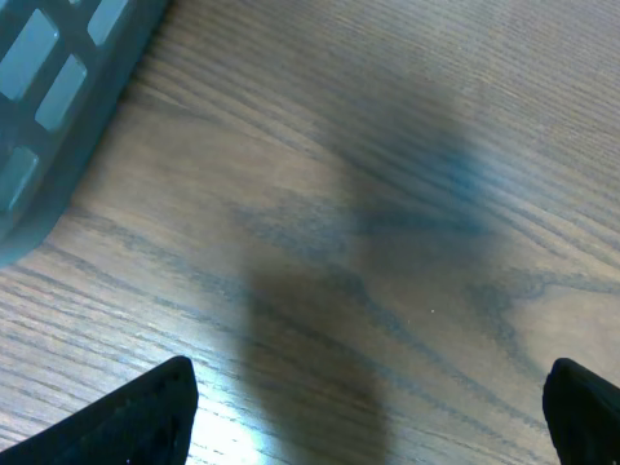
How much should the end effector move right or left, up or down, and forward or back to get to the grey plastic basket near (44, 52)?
For the tool tip to get to the grey plastic basket, move it 102 mm to the left, 66 mm up and 73 mm forward.

